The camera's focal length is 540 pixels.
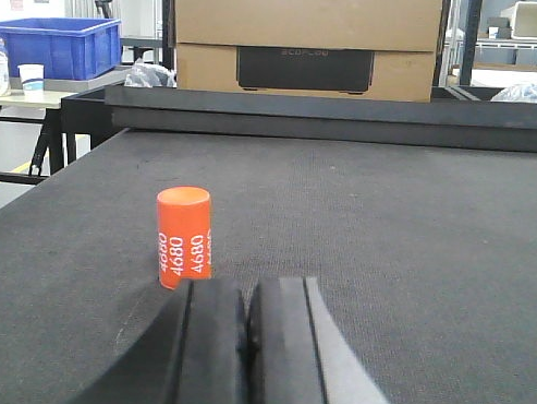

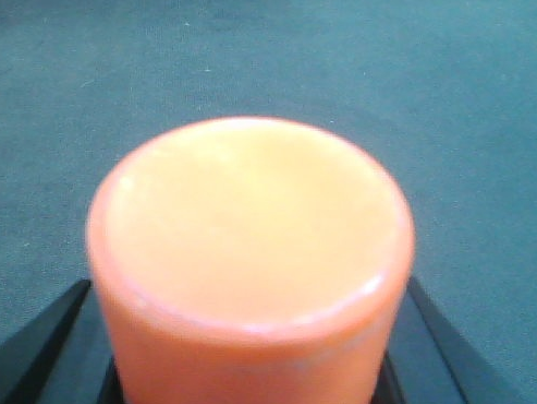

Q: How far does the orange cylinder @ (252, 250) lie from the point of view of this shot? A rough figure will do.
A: 75 mm
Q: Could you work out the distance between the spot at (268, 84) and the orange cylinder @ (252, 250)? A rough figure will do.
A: 571 mm
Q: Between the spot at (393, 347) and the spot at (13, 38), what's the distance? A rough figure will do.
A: 726 mm
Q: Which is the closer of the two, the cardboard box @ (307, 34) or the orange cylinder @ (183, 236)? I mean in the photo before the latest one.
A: the orange cylinder
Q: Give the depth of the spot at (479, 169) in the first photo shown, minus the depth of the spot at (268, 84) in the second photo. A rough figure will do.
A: 192 mm
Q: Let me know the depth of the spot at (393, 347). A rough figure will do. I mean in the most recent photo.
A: 88 mm
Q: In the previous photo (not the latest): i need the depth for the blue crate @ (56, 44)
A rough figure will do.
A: 1585 mm
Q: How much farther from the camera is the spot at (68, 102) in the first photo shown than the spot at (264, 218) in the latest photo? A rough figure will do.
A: 1336 mm
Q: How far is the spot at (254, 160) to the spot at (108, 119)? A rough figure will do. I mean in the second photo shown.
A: 519 mm
